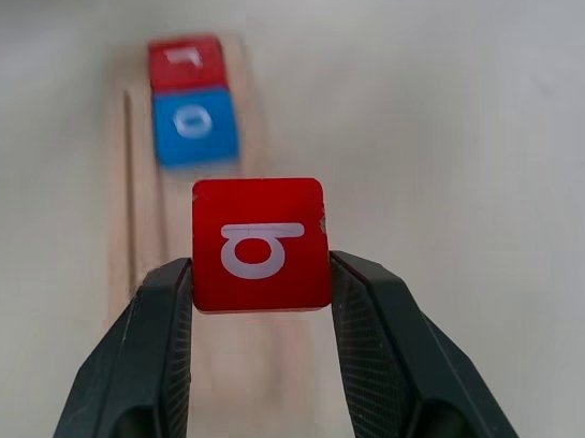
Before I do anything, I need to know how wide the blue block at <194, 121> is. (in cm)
3.3 centimetres or so.
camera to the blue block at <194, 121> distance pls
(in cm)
Roughly 17.3 centimetres.
